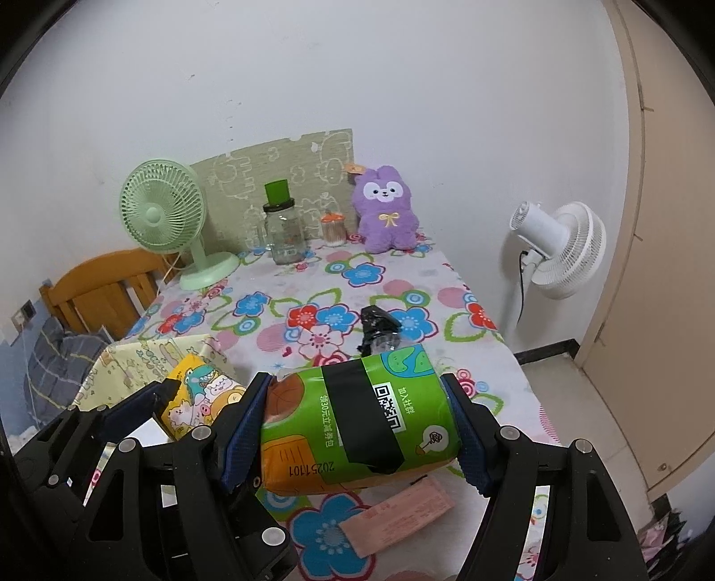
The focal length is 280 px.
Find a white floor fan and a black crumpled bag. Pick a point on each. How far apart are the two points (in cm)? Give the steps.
White floor fan: pixel (559, 250), depth ≈ 56.6 cm
Black crumpled bag: pixel (377, 326), depth ≈ 35.3 cm
Offset across the image ≈ 53.5 cm
Depth offset = 56.6 - 35.3 = 21.3 cm
Straight-line distance = sqrt(offset across the image^2 + depth offset^2) = sqrt(53.5^2 + 21.3^2) = 57.6 cm
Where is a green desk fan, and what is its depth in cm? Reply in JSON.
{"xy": [169, 219], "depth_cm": 44.4}
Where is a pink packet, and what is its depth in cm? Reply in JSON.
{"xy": [398, 513], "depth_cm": 18.2}
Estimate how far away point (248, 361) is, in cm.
36.8
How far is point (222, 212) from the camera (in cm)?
66.8
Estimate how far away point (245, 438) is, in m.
0.079
